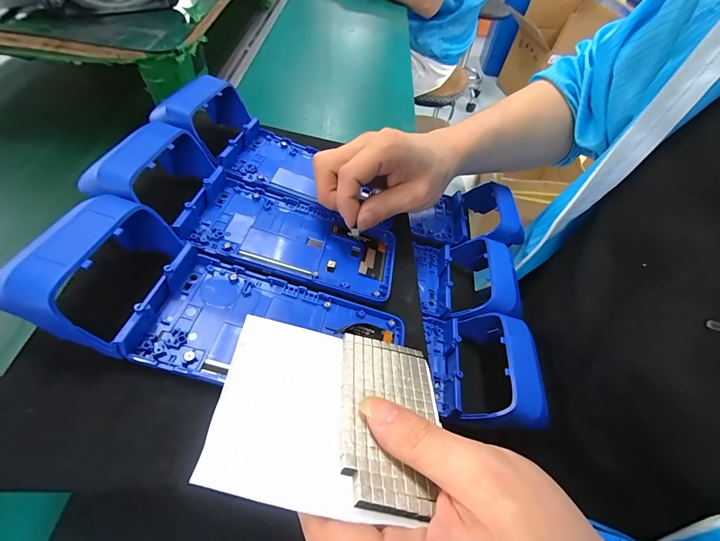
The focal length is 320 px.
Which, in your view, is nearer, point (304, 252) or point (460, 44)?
point (304, 252)

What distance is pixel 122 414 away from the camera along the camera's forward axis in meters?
0.171

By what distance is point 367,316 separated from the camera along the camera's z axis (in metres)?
0.243

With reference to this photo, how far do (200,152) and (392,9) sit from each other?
906 millimetres

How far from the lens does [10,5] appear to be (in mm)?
358

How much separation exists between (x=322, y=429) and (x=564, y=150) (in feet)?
1.254

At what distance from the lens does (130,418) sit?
171mm

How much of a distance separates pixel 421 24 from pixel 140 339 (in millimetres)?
1171

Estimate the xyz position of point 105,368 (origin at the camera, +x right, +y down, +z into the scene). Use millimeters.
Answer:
(-142, 55, 181)

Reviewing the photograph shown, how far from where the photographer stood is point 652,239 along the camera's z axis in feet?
0.581

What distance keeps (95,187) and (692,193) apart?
34.1 centimetres

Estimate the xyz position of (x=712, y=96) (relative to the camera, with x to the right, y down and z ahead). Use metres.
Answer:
(0.174, -0.086, 0.159)

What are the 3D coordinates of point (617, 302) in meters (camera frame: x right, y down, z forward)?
(0.153, 0.019, 0.192)

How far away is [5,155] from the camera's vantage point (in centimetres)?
38.0

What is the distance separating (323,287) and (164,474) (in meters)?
0.141

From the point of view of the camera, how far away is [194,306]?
0.210m

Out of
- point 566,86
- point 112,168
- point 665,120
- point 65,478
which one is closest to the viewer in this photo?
point 65,478

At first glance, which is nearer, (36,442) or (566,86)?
(36,442)

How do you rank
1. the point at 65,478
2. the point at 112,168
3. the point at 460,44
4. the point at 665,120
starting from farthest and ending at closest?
the point at 460,44
the point at 112,168
the point at 665,120
the point at 65,478

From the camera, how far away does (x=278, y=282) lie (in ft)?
0.775

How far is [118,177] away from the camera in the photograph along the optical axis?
0.685ft

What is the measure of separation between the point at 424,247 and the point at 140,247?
24.5 cm

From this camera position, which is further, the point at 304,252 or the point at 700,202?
the point at 304,252
